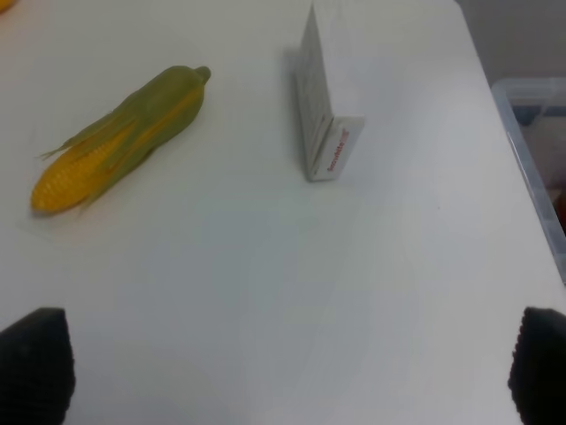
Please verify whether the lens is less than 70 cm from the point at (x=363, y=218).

yes

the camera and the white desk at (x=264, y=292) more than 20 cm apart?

yes

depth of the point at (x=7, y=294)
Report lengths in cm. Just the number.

40.2

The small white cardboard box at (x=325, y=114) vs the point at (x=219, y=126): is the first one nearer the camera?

yes

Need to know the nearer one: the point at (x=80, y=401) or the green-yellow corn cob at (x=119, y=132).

point at (x=80, y=401)

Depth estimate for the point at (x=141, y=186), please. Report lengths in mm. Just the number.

467

